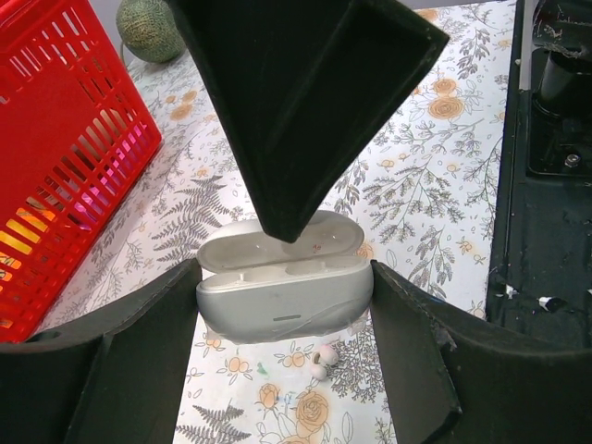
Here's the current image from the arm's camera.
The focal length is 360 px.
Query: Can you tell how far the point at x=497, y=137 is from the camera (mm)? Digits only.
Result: 388
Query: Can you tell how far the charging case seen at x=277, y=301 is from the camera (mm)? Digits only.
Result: 128
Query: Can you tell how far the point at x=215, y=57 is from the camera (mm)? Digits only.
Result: 92
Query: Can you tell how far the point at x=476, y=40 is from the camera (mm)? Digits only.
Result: 487
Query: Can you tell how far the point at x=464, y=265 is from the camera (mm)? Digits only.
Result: 321
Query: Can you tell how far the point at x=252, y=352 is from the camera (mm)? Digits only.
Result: 333
